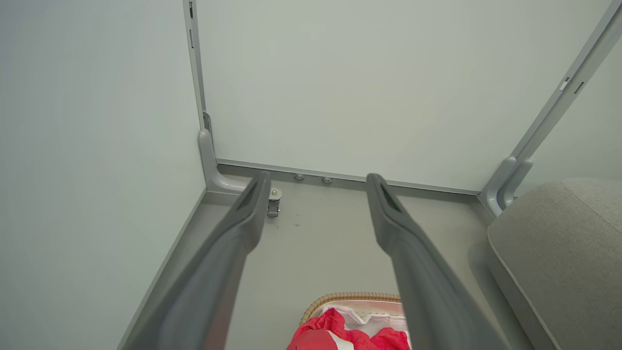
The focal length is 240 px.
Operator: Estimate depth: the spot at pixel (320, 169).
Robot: 77.6cm.
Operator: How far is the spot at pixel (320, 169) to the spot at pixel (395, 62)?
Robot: 37.4cm.
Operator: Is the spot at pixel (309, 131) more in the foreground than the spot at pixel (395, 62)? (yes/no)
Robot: No.
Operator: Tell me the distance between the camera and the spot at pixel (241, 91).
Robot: 62.4cm.
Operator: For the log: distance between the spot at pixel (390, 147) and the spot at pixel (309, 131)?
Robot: 25.4cm.
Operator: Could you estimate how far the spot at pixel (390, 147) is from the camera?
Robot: 72.7cm.
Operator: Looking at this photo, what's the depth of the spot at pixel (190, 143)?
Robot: 52.0cm.
